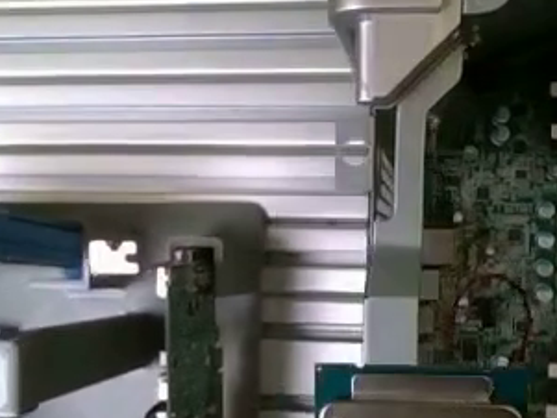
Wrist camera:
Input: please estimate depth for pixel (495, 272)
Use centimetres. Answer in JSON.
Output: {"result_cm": 35.7}
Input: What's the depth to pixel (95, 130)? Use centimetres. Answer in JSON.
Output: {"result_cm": 43.3}
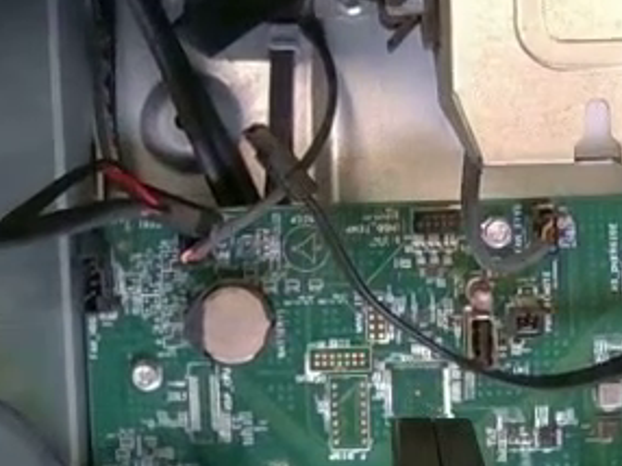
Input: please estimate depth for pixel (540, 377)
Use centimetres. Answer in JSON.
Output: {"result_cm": 22.3}
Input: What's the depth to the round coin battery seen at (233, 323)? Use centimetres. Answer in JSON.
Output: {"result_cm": 22.6}
